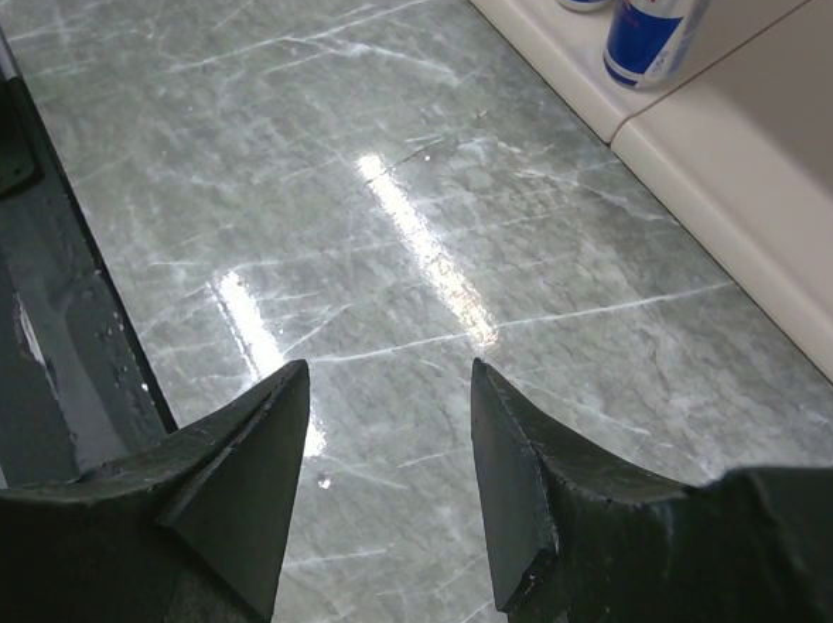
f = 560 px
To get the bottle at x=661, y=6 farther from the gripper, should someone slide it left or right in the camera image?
right
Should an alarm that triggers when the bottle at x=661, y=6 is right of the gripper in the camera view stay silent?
no
